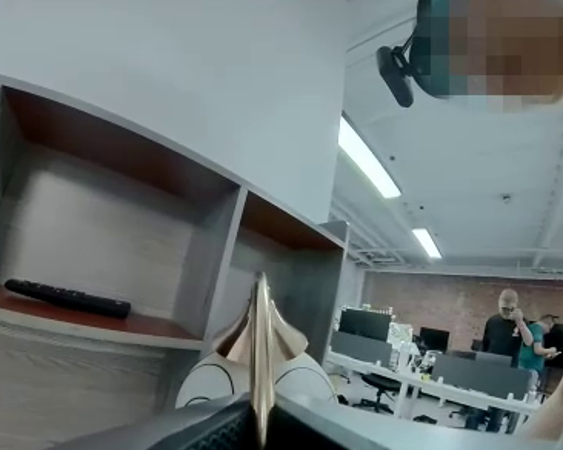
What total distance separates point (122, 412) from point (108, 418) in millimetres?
26

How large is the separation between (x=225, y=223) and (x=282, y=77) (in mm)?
529

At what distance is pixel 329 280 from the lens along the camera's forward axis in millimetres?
462

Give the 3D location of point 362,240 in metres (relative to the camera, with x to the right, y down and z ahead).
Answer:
(1.709, 0.286, 4.872)

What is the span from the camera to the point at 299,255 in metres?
0.547

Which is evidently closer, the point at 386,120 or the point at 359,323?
the point at 386,120

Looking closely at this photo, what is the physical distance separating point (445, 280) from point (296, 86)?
530.3cm

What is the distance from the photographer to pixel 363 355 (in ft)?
7.191

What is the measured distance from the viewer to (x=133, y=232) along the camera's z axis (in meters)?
0.320

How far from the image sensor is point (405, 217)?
367.2 cm

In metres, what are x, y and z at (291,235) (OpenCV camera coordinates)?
(0.020, 0.021, 0.464)

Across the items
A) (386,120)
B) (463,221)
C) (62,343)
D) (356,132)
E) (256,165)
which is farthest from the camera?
(463,221)

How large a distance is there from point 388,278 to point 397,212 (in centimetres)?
250.7

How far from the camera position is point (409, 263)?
16.321 feet

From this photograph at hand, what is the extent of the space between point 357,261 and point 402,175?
124.09 inches

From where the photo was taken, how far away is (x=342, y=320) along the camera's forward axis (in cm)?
266.3

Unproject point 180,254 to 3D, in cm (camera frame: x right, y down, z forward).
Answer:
(-16.9, 4.5, 36.6)

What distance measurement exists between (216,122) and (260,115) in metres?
0.129

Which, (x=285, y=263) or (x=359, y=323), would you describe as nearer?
(x=285, y=263)

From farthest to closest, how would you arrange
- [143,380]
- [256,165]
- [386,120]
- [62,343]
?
[386,120] → [256,165] → [143,380] → [62,343]

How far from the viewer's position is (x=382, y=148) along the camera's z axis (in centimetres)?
254.9

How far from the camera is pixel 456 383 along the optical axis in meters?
1.527

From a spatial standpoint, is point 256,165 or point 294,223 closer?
point 294,223
